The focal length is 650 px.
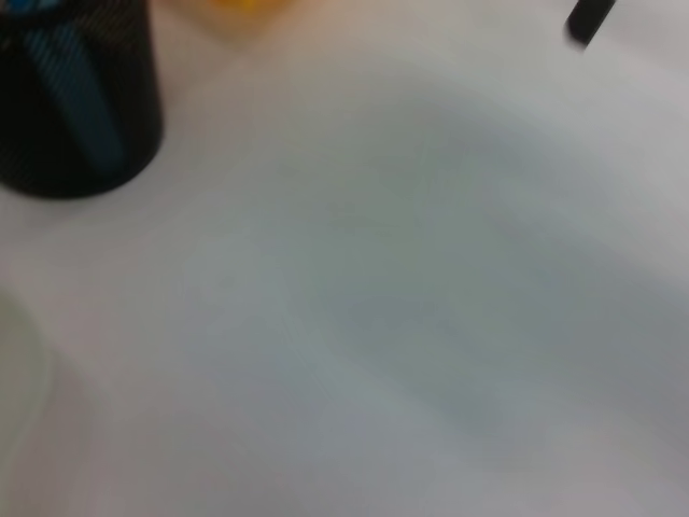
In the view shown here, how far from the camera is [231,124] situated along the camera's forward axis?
0.967 feet

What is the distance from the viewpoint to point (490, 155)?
1.026ft

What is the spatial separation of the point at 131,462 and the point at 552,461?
0.16 m

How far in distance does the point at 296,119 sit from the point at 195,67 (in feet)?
0.17

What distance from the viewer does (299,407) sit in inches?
9.82

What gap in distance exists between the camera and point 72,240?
260 mm

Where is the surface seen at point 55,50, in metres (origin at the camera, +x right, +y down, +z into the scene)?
(-0.082, -0.062, 0.193)

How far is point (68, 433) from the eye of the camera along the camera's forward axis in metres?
0.23

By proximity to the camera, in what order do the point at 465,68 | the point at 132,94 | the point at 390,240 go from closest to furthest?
the point at 132,94
the point at 390,240
the point at 465,68

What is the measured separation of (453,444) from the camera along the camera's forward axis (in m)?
0.25

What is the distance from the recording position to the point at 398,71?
12.74 inches

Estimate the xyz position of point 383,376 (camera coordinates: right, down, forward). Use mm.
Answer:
(18, 46, 260)

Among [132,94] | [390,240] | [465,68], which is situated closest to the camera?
[132,94]

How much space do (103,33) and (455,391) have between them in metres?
0.18

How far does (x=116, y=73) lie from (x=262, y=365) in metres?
0.12

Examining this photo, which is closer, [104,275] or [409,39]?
[104,275]

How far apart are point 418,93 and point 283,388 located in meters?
0.16

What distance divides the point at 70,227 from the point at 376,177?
0.428ft

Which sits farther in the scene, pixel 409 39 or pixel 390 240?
pixel 409 39

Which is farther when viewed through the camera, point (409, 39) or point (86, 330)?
point (409, 39)

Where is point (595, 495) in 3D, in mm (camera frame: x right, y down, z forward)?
(100, 91, 256)

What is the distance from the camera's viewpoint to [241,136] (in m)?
0.29

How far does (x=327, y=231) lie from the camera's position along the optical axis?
28.2cm
